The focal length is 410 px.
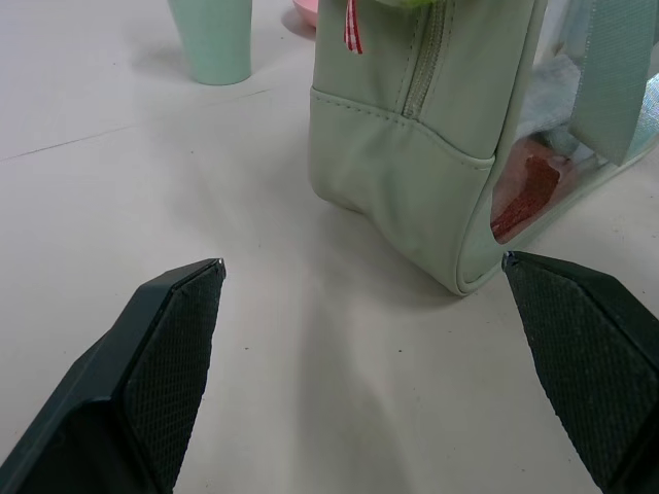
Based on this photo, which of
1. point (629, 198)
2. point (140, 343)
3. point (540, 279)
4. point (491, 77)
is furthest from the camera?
point (629, 198)

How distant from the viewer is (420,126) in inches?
6.04

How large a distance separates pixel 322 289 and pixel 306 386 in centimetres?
5.1

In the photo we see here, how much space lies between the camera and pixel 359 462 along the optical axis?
13.8cm

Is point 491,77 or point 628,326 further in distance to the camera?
point 491,77

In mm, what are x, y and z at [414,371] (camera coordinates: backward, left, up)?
(-165, -35, -50)

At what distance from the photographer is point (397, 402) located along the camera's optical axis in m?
0.155

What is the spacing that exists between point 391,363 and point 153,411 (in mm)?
119

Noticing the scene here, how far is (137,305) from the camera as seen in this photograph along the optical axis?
0.237ft

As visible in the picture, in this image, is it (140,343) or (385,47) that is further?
(385,47)

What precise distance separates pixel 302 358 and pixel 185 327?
0.098 m

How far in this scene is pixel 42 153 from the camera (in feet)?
0.888

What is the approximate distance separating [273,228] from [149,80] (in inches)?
8.89

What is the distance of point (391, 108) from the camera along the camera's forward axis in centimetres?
16.0

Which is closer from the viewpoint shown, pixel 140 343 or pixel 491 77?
pixel 140 343

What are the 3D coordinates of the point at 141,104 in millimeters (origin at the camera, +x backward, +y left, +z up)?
(-322, 150, 116)

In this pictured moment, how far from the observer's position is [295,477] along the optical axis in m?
0.133

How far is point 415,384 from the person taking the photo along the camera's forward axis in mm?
161

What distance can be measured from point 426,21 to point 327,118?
6.2 cm

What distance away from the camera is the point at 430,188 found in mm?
160

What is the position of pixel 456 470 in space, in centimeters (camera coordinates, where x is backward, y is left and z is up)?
(-13.5, -4.3, -7.5)

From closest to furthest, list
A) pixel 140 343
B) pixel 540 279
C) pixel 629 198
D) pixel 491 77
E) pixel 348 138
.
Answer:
pixel 140 343 < pixel 540 279 < pixel 491 77 < pixel 348 138 < pixel 629 198
